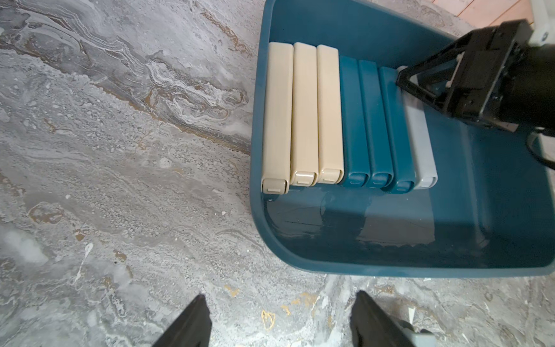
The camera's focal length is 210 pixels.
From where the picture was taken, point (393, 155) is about 22.9 cm away.
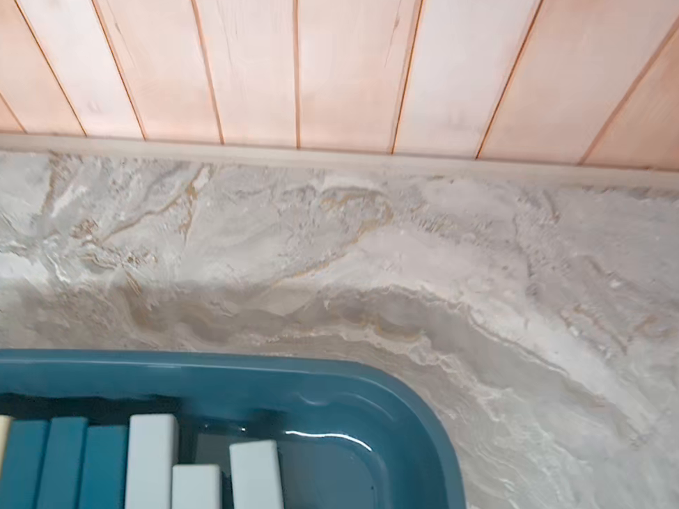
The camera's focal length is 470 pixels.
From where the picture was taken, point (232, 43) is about 33.8 cm away.
